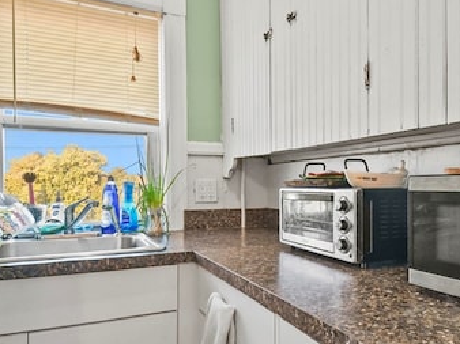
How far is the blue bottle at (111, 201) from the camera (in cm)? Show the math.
Edges: (111, 175), (110, 234)
Actual size ≈ 27.5 cm
Apparent size = √((111 - 110)² + (234 - 175)²) = 59 px
Focal length ≈ 420 px
Distance = focal length × actual size / apparent size = 420 × 27.5 / 59 = 195.8 cm
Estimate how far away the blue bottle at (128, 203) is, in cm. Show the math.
Edges: (129, 180), (129, 232)
Actual size ≈ 25.1 cm
Apparent size = 232 - 180 = 52 px
Distance = focal length × actual size / apparent size = 420 × 25.1 / 52 = 202.7 cm
